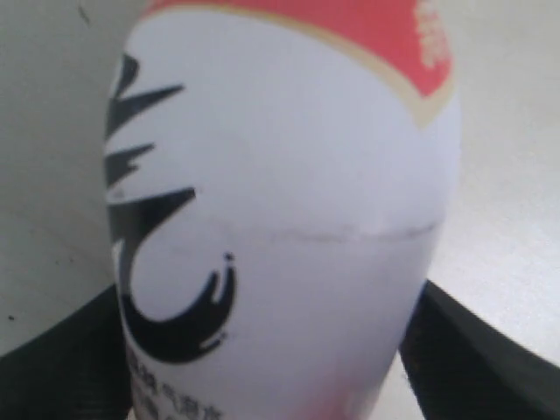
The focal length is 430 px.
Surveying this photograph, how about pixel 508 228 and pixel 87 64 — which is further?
pixel 508 228

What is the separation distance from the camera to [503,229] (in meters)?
0.147

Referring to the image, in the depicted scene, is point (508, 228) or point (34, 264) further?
point (508, 228)

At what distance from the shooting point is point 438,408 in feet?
0.314

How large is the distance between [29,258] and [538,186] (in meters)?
0.158

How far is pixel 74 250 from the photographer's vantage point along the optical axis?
0.123 metres

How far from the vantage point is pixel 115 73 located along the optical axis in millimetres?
109

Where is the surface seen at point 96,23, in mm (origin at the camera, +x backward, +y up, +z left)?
(-104, 40, 44)

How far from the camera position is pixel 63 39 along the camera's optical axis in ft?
0.342

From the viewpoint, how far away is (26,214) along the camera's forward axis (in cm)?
11.7

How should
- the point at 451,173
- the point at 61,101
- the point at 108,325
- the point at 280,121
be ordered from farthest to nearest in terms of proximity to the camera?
the point at 451,173 > the point at 61,101 > the point at 108,325 > the point at 280,121

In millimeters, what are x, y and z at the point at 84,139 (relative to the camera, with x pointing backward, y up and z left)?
(-113, 13, 51)

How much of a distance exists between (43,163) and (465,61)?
0.119m

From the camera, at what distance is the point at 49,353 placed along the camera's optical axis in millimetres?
76

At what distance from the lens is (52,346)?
0.256 feet

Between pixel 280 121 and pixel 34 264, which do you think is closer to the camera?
pixel 280 121

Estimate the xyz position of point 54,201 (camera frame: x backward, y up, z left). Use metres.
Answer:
(-0.117, -0.003, 0.060)

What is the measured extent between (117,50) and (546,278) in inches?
6.32

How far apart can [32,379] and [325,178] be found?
54mm

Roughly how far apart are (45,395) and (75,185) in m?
0.064

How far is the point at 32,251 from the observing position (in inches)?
4.77

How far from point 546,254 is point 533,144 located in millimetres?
43

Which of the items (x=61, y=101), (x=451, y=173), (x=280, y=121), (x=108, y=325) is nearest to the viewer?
(x=280, y=121)
